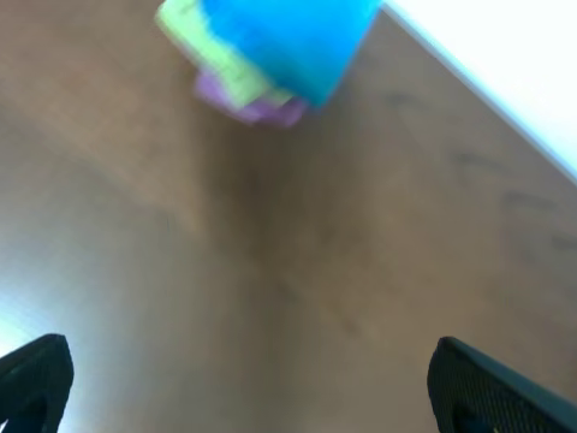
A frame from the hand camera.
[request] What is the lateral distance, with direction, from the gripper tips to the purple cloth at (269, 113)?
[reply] 0.020 meters to the right, approximately.
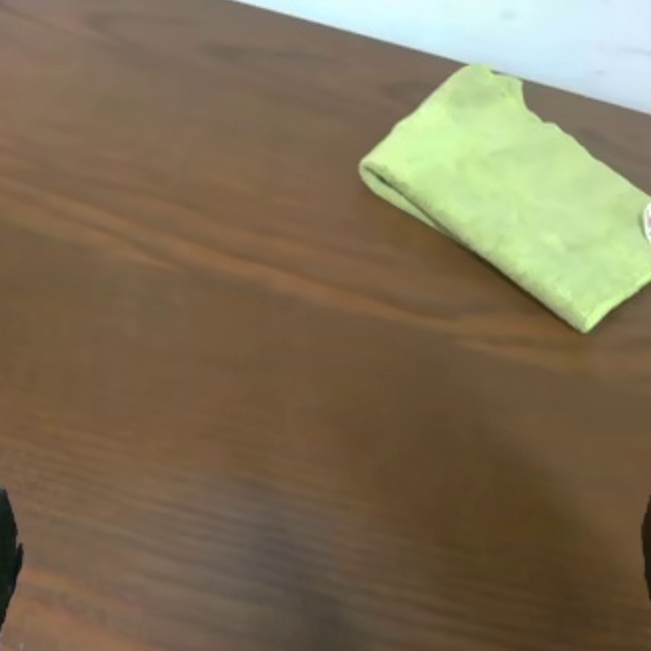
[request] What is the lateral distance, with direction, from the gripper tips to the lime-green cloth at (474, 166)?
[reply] 0.097 meters to the right, approximately.
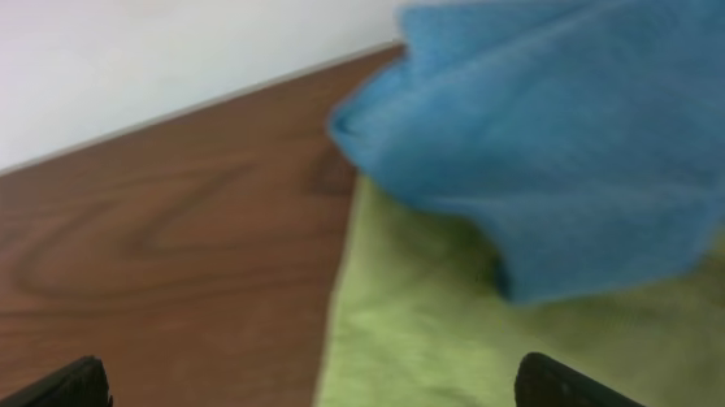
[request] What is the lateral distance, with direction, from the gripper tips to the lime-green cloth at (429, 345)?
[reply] 0.056 meters to the right, approximately.
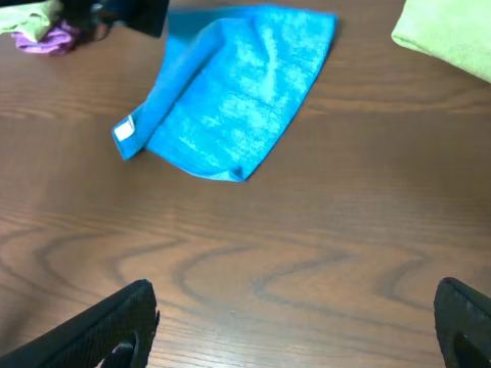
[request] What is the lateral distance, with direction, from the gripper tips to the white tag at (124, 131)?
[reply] 0.234 meters to the left, approximately.
